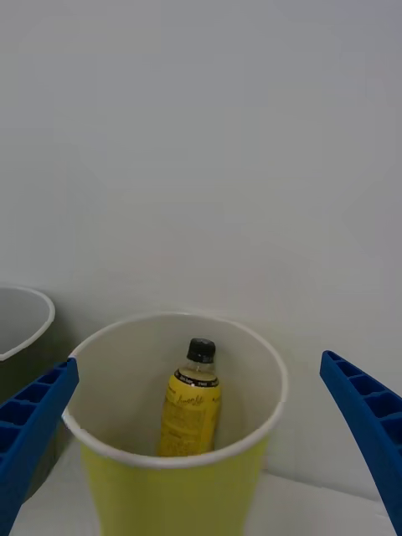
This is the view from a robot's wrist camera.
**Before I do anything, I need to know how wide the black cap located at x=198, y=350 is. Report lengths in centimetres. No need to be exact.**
About 3 centimetres

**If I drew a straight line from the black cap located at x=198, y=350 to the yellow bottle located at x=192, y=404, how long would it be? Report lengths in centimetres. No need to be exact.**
About 5 centimetres

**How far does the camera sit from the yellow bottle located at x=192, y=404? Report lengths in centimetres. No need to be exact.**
About 33 centimetres

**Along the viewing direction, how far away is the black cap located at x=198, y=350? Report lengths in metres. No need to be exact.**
About 0.35 metres

